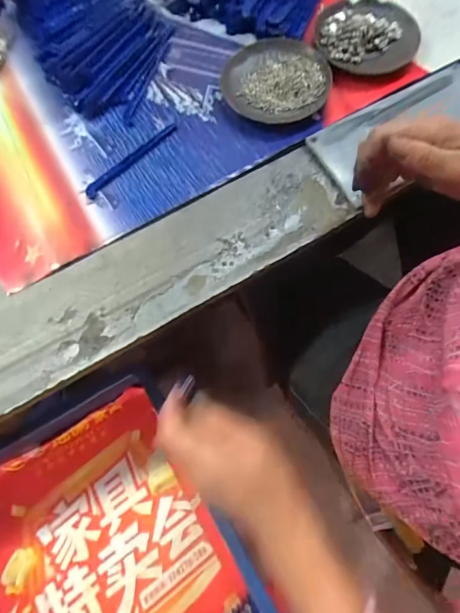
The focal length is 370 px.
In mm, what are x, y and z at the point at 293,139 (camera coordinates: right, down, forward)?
(67, -176, 384)

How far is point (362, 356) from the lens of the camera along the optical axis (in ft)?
1.368

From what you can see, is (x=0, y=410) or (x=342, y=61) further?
(x=342, y=61)

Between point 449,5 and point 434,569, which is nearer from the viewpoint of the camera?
point 449,5

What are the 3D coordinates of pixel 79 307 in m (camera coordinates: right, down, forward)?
(-0.140, 0.001, 0.340)

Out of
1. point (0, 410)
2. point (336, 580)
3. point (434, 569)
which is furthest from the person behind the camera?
point (434, 569)

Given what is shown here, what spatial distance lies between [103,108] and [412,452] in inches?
18.91

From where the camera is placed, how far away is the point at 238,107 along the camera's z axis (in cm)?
39.3

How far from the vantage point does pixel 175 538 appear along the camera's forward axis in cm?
42.7

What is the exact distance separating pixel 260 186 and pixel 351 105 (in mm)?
142

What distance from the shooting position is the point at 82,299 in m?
0.342

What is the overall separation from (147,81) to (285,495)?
0.449m

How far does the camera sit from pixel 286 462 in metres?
0.285

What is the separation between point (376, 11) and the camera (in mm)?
435

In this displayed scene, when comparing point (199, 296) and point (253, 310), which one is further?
point (253, 310)

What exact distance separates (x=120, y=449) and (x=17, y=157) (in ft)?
1.156

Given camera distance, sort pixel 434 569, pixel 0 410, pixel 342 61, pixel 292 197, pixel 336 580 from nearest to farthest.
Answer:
pixel 336 580, pixel 0 410, pixel 292 197, pixel 342 61, pixel 434 569

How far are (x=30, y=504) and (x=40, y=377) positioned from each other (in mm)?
230

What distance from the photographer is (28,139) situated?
394 millimetres

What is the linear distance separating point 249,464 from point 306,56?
0.434m

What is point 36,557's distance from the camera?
0.426 meters

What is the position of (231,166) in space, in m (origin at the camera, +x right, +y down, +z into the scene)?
(0.002, -0.145, 0.379)

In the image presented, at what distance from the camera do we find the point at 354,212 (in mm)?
358
